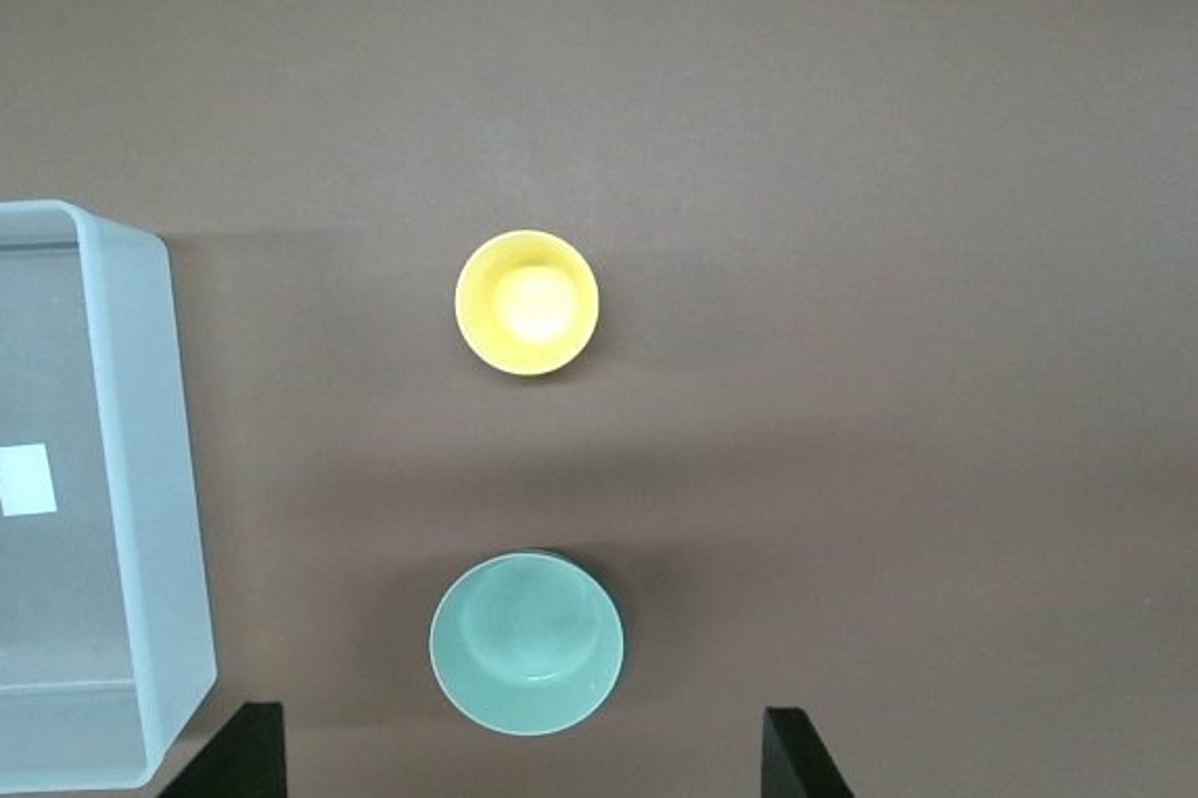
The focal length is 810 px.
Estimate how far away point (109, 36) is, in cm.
49.0
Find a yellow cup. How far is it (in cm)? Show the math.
Position in the image: (527, 301)
Edge pixels: (526, 230), (526, 374)
Size in the image = 374 - 230 = 144 px
Physical size ≈ 8.8 cm
Distance from the camera = focal length * physical size / size in the image = 810 * 8.8 / 144 = 49.5 cm
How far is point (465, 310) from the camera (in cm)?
48.2
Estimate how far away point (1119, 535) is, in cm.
54.4
